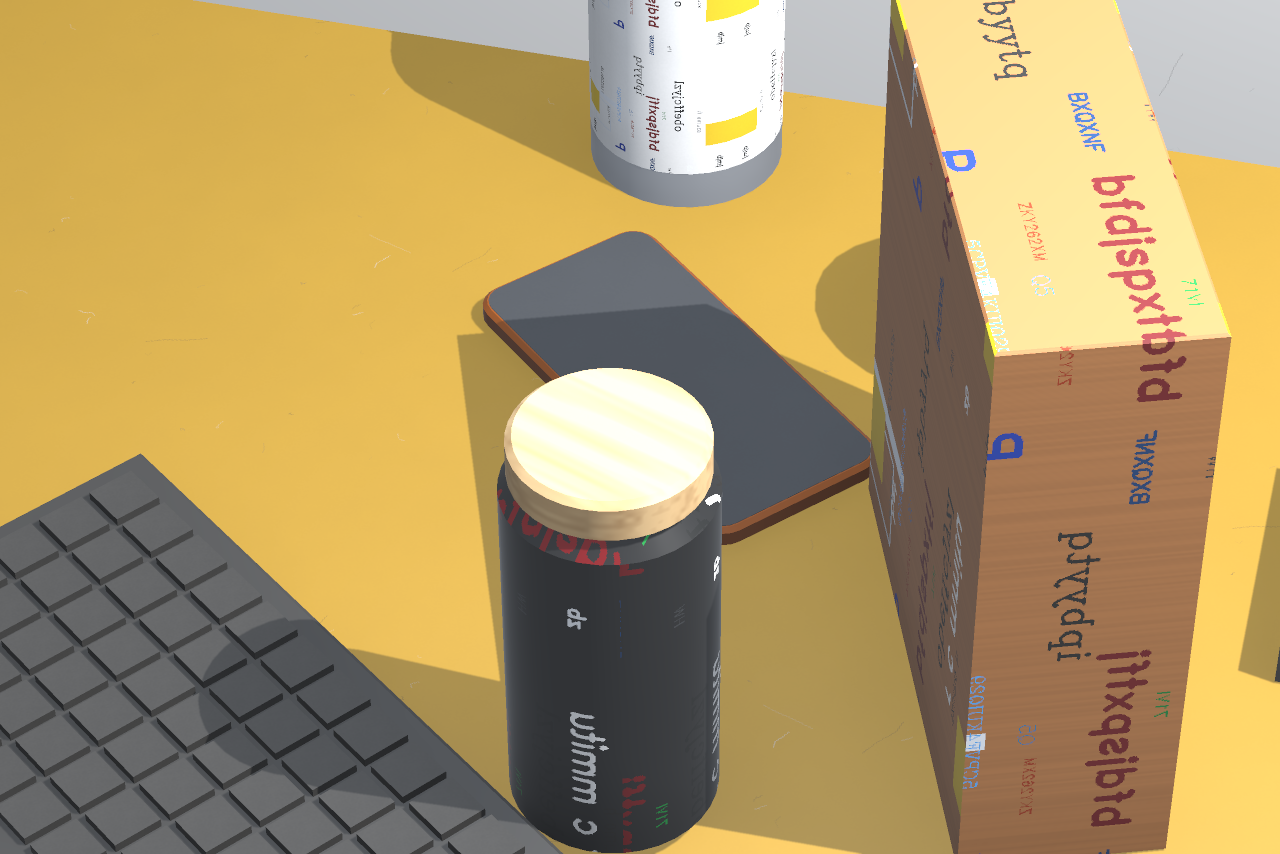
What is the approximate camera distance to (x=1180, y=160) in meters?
1.392

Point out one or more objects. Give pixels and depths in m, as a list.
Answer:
- phone (698, 351): 1.306 m

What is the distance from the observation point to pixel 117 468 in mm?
1257

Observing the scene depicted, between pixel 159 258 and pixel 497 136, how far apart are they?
13.4cm

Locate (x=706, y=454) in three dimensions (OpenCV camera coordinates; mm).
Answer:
(18, 8, 1070)

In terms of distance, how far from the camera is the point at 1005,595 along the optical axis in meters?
1.072

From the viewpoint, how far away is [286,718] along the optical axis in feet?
3.845

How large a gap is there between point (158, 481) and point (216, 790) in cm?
13.6

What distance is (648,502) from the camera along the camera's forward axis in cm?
105.7

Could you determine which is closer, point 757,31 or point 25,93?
point 757,31

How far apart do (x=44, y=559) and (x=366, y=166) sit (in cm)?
23.3

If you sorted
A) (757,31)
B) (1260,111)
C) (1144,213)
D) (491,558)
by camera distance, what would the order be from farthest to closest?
(1260,111)
(757,31)
(491,558)
(1144,213)

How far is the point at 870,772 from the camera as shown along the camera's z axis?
117.7cm

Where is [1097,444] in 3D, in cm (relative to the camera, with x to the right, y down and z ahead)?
(12.2, 0.5, 103.7)

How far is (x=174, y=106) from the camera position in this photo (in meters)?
1.418

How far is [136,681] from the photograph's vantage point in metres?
1.184

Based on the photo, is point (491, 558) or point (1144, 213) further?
point (491, 558)

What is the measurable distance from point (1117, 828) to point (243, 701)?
0.866 feet
